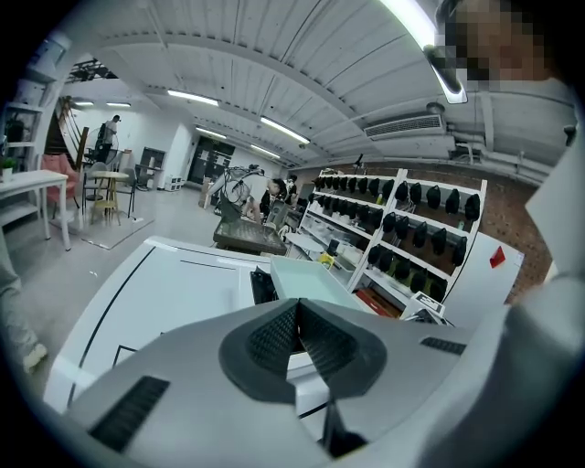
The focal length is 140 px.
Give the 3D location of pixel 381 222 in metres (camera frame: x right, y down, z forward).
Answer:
(1.121, -0.136, 1.608)

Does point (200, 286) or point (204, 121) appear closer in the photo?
point (200, 286)

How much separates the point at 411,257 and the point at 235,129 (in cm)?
598.0

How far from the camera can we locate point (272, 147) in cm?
468.9

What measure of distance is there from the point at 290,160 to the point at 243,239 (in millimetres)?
4843

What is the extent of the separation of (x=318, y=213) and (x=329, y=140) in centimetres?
209.5

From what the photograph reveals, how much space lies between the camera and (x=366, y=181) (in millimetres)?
1925

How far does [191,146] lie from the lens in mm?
4137

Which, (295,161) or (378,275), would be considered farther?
(295,161)

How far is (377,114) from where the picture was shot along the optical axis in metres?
1.656

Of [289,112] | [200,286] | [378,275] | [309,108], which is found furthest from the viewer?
[289,112]

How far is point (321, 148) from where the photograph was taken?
151.93 inches

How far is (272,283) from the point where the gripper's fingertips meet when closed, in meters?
0.234

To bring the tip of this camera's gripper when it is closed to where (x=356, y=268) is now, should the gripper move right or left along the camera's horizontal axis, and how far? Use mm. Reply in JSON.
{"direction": "right", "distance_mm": 861}

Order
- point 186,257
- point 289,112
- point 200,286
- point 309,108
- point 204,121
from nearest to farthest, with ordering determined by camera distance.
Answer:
point 200,286 → point 186,257 → point 309,108 → point 289,112 → point 204,121

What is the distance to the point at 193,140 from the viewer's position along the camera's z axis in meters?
4.084

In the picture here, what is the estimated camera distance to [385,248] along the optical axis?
1.537m

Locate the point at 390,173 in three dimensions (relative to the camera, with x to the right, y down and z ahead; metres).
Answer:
(1.816, -1.133, 2.184)

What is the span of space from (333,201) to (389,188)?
1098mm

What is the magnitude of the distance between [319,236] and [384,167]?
195.5cm

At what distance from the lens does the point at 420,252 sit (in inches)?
62.62

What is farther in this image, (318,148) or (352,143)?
(318,148)

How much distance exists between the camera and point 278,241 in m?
1.312

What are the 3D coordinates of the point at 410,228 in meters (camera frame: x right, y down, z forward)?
(1.794, -0.064, 1.766)

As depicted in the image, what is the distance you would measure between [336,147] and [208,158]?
4.531 m

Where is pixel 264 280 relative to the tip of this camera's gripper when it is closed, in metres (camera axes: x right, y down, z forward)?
(-0.082, 0.064, 0.219)

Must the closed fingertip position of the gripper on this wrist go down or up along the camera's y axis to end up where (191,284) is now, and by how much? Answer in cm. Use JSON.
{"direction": "down", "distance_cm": 8.4}
